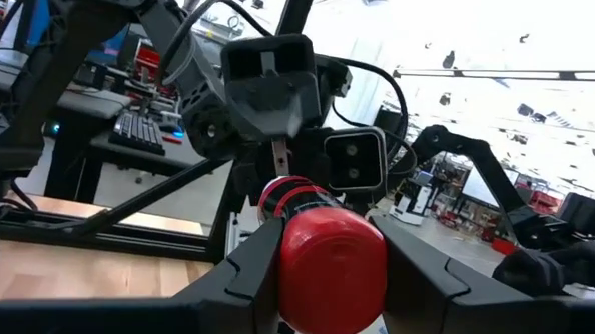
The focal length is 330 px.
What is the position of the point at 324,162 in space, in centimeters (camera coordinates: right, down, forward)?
(2.0, -0.3, 24.6)

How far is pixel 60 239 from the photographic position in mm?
502

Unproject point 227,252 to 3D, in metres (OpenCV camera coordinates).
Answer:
(-0.124, 0.153, 0.577)

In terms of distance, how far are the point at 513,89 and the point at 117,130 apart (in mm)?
4645

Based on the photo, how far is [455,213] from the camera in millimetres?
5044

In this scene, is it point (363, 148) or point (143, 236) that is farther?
point (143, 236)

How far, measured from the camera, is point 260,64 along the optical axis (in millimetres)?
221

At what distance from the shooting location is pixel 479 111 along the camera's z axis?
4357 millimetres

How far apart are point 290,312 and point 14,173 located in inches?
22.52

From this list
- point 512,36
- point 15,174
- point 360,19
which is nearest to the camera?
point 15,174

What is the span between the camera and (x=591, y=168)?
379.3 cm

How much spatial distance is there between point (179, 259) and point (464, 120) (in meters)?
4.700

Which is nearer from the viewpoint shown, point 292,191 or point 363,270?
point 363,270

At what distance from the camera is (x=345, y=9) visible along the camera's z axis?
4.414 metres

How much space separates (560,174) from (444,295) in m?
5.073

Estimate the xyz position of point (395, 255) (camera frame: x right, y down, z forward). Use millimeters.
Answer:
(25, 23, 82)

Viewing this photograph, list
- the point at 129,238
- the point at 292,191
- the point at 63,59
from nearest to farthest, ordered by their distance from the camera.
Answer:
1. the point at 292,191
2. the point at 63,59
3. the point at 129,238

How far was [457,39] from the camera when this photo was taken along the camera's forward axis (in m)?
3.963

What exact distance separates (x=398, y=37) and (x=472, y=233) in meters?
3.151

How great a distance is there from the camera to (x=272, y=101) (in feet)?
0.675

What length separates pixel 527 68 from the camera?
3457 mm

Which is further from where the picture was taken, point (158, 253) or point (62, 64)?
point (158, 253)

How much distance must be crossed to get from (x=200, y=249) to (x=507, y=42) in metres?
4.115
